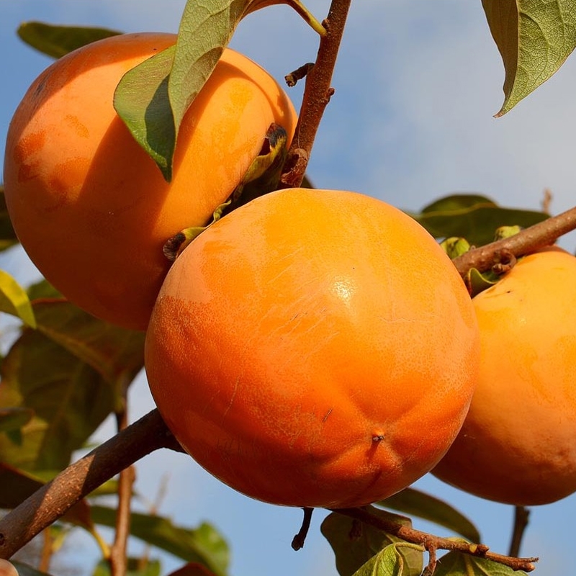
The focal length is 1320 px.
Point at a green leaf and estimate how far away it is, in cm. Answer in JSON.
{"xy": [472, 217], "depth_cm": 44.9}
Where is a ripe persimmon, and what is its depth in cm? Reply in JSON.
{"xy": [312, 350], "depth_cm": 26.4}
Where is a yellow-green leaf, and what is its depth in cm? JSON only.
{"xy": [432, 511], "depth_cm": 41.1}
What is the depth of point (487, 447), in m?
0.324
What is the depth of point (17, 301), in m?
0.403
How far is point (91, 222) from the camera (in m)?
0.296
